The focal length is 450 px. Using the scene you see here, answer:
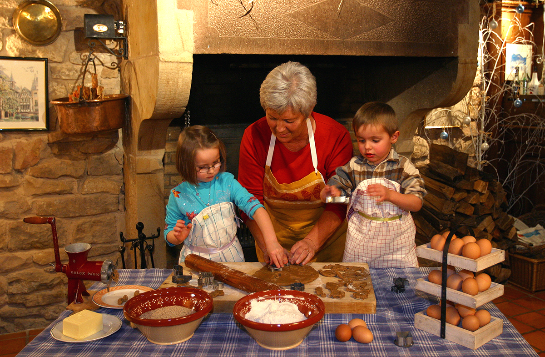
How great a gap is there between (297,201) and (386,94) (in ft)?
5.31

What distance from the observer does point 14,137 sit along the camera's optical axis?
271cm

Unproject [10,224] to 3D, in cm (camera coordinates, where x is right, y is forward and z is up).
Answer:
(-161, 278, -28)

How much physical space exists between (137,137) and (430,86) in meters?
1.98

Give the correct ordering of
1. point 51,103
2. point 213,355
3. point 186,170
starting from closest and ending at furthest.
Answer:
point 213,355, point 186,170, point 51,103

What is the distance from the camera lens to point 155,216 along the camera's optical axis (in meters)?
2.76

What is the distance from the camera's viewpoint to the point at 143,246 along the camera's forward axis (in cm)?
279

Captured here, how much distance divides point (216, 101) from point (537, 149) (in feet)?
10.2

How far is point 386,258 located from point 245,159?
82cm

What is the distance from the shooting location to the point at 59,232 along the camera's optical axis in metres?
2.86

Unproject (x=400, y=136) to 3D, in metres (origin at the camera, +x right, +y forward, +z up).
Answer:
(0.96, 3.39, 0.32)

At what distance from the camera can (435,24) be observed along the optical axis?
2746mm

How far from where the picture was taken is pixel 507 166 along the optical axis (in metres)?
4.46

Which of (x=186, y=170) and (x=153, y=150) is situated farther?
(x=153, y=150)

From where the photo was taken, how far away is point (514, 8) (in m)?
4.20

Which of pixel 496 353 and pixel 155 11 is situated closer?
pixel 496 353

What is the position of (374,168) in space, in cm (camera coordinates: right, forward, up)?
(45, 201, 4)

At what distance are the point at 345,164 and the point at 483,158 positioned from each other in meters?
2.68

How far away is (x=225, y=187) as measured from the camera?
208cm

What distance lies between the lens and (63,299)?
2963mm

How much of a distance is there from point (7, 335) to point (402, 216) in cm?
257

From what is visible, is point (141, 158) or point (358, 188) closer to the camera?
point (358, 188)

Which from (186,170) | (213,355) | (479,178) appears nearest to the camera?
(213,355)
